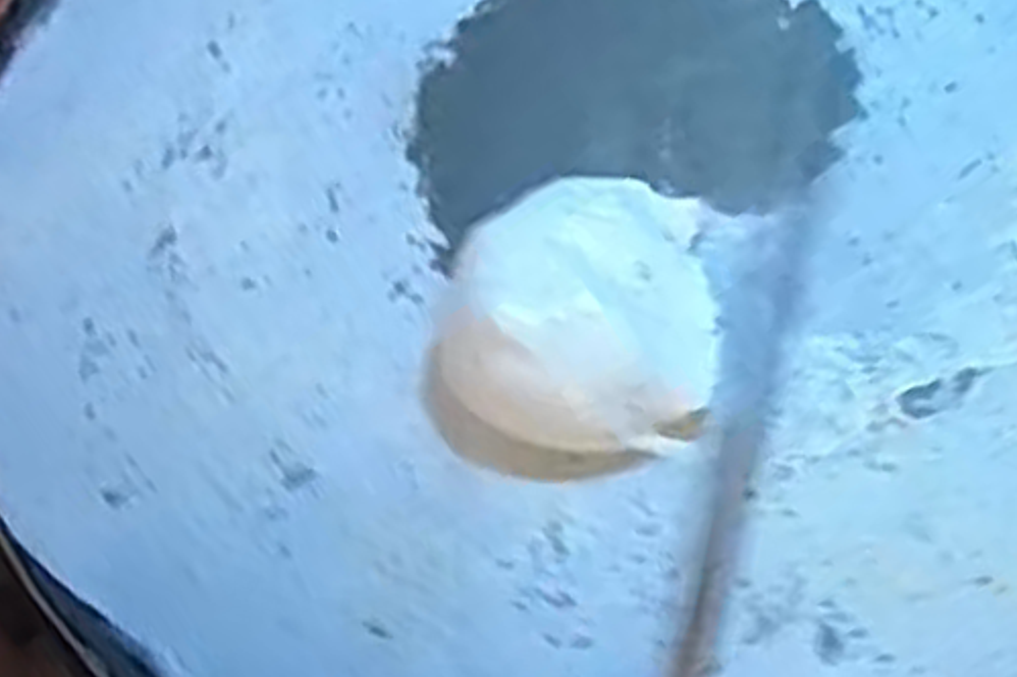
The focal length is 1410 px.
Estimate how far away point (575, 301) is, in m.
0.532
